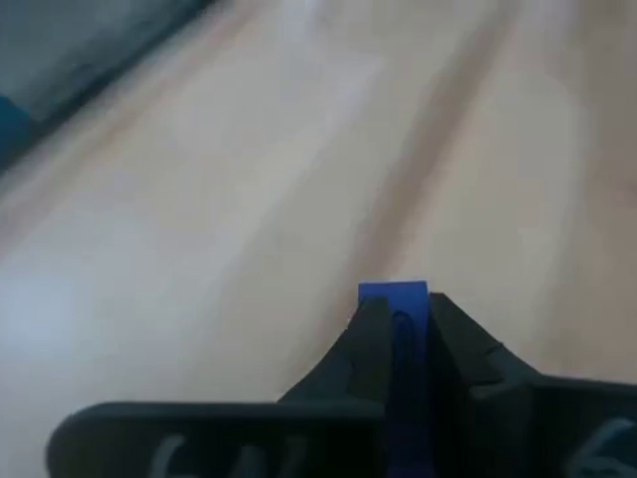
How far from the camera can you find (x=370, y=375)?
64 millimetres

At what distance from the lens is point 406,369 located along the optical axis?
0.286ft

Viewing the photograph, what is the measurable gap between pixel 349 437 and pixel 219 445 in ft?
0.035

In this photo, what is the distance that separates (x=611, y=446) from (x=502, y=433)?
0.73 inches

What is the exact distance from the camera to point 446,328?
0.081 metres

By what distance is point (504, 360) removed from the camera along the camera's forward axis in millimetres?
67

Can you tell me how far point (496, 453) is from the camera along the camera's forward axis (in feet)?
0.169

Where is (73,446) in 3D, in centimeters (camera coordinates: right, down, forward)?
(-2.0, 1.7, 3.6)

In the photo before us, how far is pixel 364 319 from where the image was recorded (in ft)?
0.285

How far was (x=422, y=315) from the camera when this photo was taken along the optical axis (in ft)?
0.301

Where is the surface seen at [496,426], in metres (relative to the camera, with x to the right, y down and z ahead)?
(0.022, 0.024, 0.052)

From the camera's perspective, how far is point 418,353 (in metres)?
0.088

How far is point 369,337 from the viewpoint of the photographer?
0.256 ft

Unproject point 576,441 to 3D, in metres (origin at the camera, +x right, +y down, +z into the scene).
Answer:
(0.023, 0.018, 0.036)
